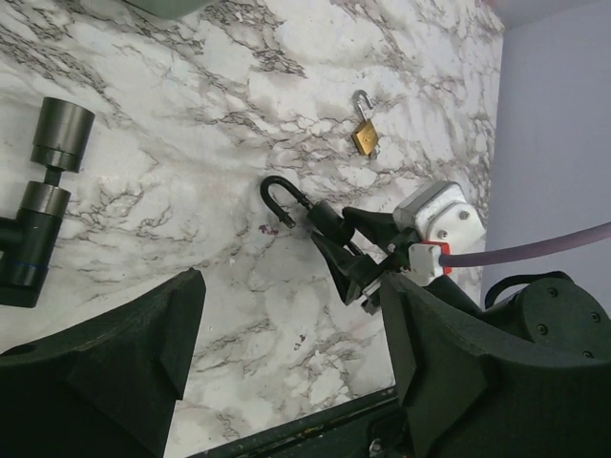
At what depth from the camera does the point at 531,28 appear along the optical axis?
0.787 metres

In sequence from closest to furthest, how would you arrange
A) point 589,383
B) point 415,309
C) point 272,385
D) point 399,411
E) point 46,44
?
point 589,383, point 415,309, point 46,44, point 272,385, point 399,411

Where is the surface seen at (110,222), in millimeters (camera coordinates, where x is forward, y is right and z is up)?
(272, -145, 8)

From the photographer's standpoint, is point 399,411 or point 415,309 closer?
point 415,309

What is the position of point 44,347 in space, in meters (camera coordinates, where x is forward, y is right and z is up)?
(0.075, -0.054, -0.023)

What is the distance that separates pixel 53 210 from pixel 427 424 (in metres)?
0.240

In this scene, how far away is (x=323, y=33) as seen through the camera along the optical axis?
415 mm

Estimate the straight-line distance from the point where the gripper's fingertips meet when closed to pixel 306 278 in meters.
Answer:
0.271

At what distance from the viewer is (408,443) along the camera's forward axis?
21.64 inches

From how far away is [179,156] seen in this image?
0.307 m

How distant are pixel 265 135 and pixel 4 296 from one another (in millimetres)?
243

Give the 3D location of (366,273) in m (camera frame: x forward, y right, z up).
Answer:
(0.279, 0.043, -0.030)

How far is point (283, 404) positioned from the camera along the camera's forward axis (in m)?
0.404

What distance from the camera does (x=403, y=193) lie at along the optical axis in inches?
21.57

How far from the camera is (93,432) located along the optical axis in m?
0.074

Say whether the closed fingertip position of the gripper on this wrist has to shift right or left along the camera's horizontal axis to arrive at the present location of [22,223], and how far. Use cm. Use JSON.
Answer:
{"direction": "left", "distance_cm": 16.4}

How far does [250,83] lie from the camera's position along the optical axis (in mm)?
351

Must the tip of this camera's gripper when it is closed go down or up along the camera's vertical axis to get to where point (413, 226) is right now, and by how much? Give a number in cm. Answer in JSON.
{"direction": "up", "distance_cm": 2.3}

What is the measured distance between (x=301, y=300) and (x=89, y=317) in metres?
0.211

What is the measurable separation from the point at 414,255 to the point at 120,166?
0.219 m

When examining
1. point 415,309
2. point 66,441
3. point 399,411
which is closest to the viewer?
point 66,441

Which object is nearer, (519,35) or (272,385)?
(272,385)

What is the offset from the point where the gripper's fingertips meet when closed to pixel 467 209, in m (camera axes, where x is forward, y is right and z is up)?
(0.082, 0.105, 0.034)

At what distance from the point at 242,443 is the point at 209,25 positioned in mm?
392

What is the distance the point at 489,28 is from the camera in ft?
2.433

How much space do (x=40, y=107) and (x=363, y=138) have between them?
1.069ft
